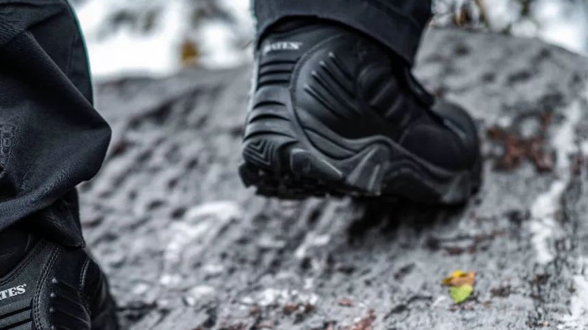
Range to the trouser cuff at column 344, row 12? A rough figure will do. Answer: 899 mm.
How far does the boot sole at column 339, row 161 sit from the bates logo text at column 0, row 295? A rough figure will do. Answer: 342 mm.
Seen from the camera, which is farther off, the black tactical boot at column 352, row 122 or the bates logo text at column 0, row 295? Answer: The black tactical boot.
